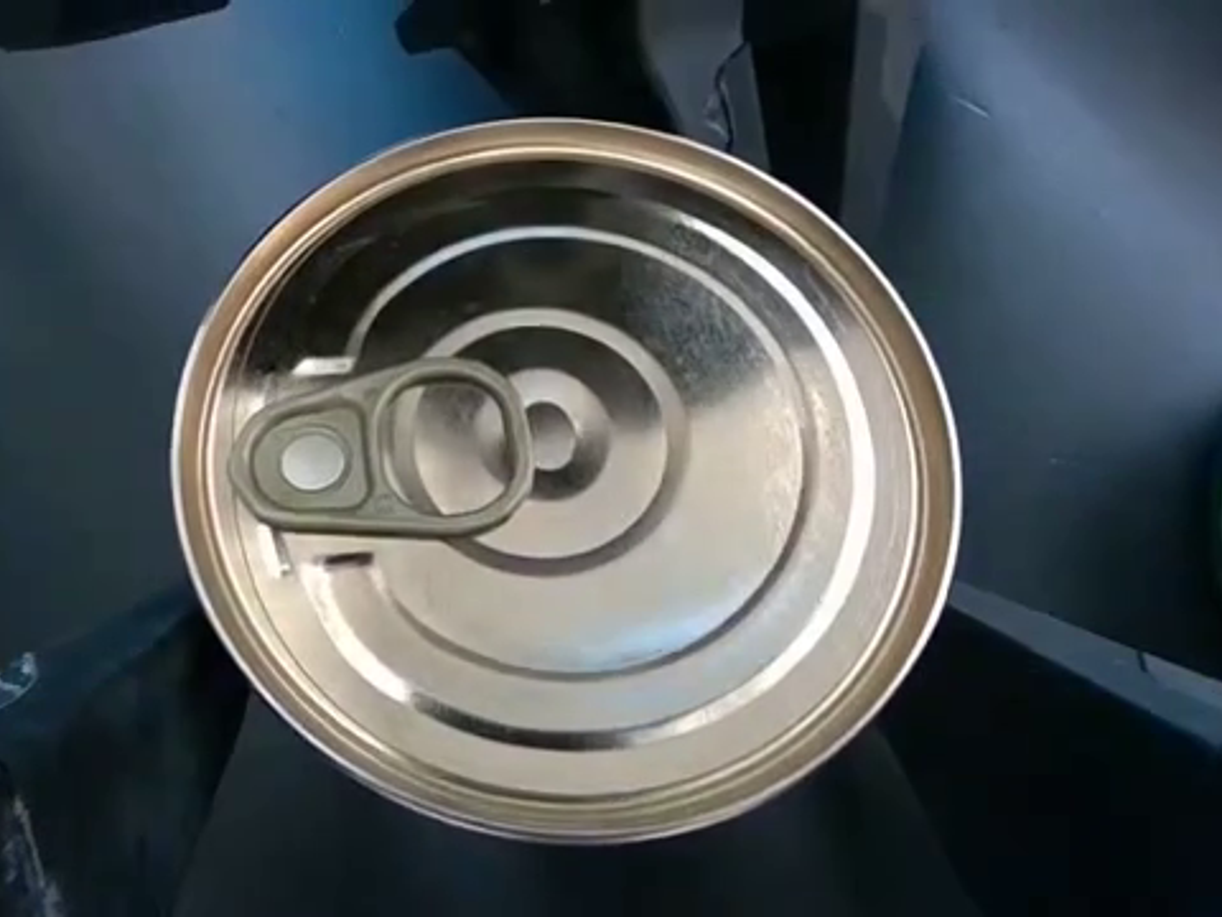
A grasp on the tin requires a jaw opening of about 8.2 centimetres.
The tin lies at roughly 9.4 centimetres from the camera.
